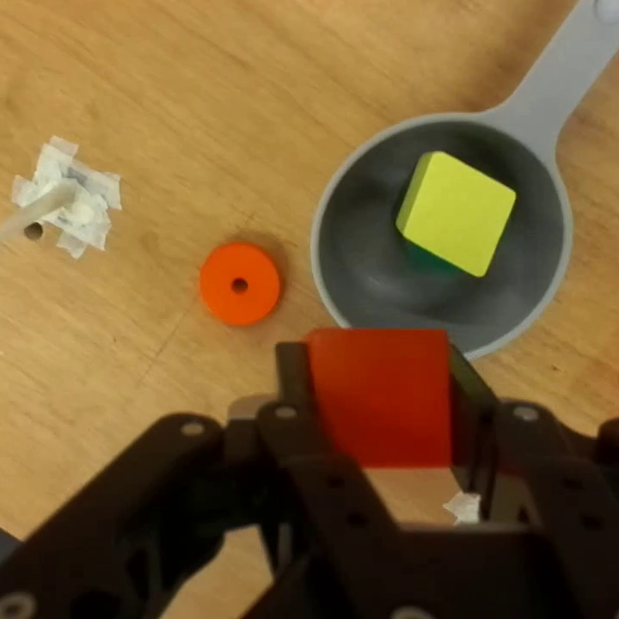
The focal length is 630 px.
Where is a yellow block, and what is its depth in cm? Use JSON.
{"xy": [456, 207], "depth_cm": 20.3}
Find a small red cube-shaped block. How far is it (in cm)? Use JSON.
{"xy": [380, 368], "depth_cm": 14.6}
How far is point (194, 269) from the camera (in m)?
0.287
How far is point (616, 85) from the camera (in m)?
0.247
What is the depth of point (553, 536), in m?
0.085
